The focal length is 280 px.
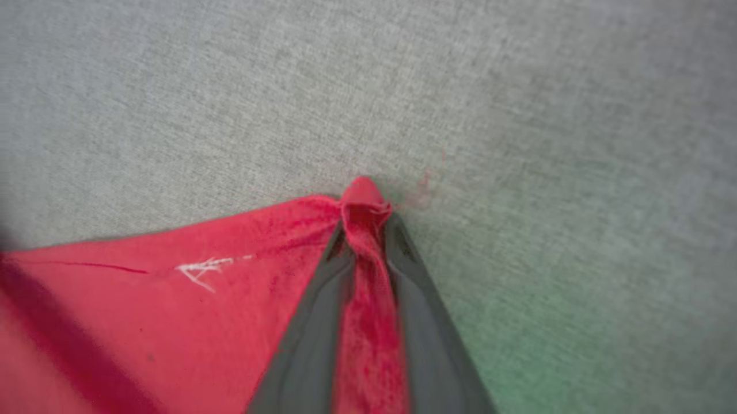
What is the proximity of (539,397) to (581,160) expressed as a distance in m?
0.083

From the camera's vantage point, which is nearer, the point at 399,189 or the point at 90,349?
the point at 399,189

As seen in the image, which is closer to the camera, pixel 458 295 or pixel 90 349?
pixel 458 295

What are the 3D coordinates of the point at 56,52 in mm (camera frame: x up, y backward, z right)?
(64, -109, -130)

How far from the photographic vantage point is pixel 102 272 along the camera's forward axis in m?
0.116

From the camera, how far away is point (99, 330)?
0.390 feet

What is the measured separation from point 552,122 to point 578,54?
0.067 ft

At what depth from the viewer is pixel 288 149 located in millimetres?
97

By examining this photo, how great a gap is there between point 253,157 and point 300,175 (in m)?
0.019

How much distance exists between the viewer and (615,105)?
79mm

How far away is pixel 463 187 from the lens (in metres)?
0.089

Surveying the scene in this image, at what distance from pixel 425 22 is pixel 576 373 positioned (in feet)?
0.414

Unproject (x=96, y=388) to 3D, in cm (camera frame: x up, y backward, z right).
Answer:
(-8.4, -11.9, -12.2)

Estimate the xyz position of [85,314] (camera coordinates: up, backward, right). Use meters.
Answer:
(-0.050, -0.119, -0.126)

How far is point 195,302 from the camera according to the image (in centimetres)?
10.7

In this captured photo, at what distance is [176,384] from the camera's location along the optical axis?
112 mm

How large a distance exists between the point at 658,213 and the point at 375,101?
0.093 meters

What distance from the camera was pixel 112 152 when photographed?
4.36 inches

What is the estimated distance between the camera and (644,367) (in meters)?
0.089

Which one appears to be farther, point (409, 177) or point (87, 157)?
point (87, 157)

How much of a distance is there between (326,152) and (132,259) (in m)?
0.093
